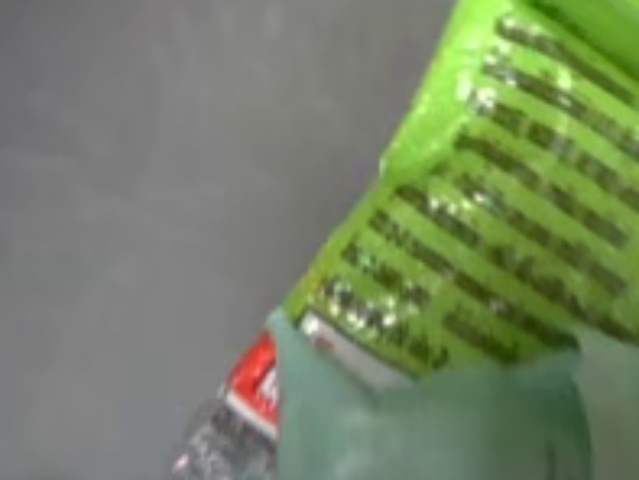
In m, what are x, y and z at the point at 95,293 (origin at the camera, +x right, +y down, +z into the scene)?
(-0.028, 0.007, 0.147)

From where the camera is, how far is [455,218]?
0.133m

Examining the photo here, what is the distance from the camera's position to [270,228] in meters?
0.145

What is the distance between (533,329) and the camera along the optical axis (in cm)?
13.2

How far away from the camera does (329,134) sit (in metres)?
0.143

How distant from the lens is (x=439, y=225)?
0.438 ft

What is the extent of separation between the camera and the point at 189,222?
0.478 feet

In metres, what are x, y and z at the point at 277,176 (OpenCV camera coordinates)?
(-0.005, -0.008, 0.144)

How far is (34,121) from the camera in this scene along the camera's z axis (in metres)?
0.146

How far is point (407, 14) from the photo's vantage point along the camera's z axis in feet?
0.464

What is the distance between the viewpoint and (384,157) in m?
0.139

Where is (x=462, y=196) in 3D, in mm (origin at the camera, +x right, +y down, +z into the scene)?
(18, -6, 133)
